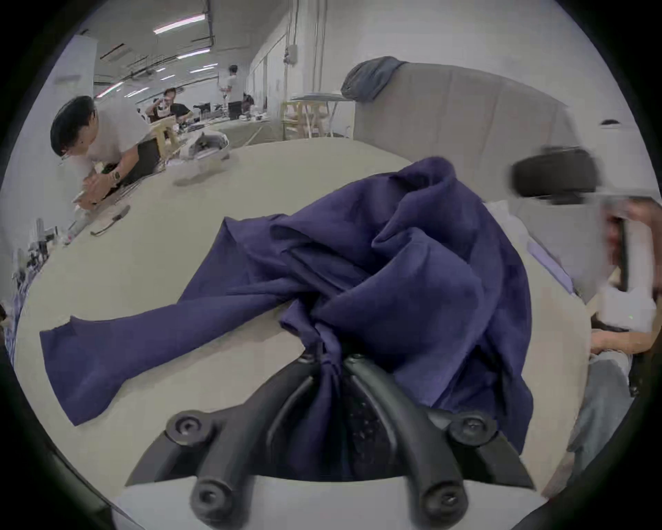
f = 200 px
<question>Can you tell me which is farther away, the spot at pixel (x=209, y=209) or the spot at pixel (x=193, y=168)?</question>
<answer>the spot at pixel (x=193, y=168)</answer>
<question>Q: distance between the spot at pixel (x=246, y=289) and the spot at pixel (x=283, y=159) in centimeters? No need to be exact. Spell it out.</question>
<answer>forty-seven centimetres</answer>
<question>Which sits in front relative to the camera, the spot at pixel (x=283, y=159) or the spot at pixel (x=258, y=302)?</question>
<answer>the spot at pixel (x=258, y=302)</answer>
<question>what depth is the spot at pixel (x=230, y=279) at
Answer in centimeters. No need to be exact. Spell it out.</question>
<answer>seventeen centimetres</answer>
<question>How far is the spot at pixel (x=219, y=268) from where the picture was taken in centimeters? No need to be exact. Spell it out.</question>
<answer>eighteen centimetres</answer>
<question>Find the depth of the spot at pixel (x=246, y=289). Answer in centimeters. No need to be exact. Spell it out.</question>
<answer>sixteen centimetres</answer>
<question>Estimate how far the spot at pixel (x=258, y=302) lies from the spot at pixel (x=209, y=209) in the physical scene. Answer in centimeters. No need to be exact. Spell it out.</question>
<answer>twenty-four centimetres</answer>
